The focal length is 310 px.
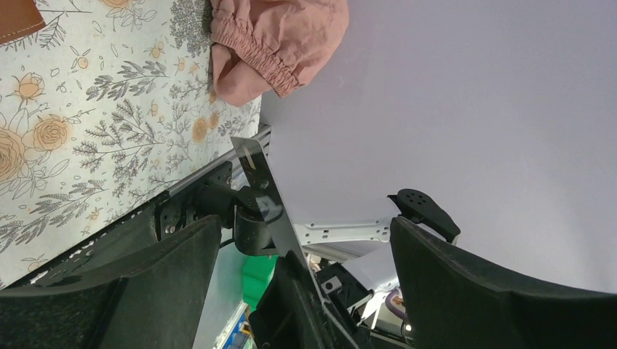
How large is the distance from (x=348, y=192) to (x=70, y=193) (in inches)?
23.34

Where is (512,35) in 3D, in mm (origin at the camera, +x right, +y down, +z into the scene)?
(370, -259, 565)

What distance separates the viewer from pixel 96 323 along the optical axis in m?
0.060

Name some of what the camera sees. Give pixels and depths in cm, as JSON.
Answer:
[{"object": "pink cloth", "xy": [276, 37], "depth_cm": 46.1}, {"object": "matt printed table cover", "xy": [73, 139], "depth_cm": 27.0}]

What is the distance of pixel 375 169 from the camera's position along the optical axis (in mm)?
741

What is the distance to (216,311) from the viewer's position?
73.7 cm

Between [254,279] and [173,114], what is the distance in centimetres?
55.8

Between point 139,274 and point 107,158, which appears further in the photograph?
point 107,158

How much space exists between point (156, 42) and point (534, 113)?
2.174 feet

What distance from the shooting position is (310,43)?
0.480 m

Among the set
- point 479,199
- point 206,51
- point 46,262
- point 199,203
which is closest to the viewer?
point 46,262

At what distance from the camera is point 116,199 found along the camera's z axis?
0.336 m

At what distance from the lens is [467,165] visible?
68.1 centimetres

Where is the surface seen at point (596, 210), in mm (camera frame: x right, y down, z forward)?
(597, 68, 645)

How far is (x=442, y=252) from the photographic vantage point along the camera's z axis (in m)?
0.093

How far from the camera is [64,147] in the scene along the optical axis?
0.263 m

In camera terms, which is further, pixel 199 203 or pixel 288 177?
pixel 288 177

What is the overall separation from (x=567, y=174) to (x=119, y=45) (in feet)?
2.601
